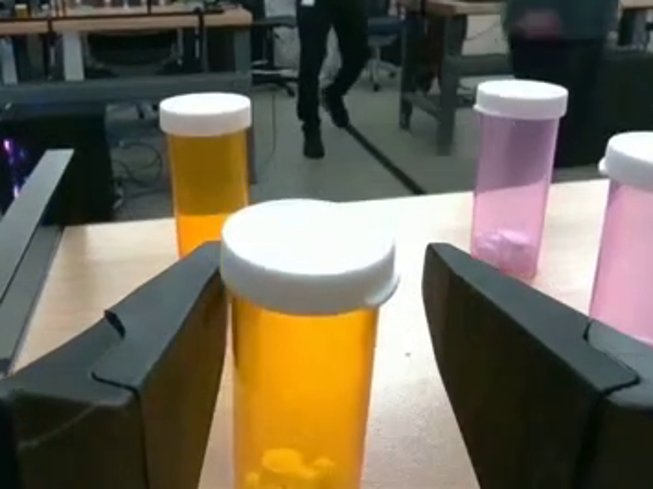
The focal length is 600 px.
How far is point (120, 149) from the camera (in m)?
2.754
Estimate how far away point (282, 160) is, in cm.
319.5
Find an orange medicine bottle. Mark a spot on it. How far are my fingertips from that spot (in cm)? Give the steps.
Where the fingertips would meet: at (338, 272), depth ≈ 11.0 cm
Orange medicine bottle: at (309, 280), depth ≈ 8.2 cm
Ahead = object depth − fingertip depth = 8.2 − 11.0 = -2.8 cm
Right of the fingertips ≈ -0.6 cm
Down from the fingertips ≈ -0.4 cm
Straight-line distance = √(ahead² + right² + down²) = √((-2.8)² + (-0.6)² + (-0.4)²) = 2.9 cm
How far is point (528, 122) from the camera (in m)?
0.177
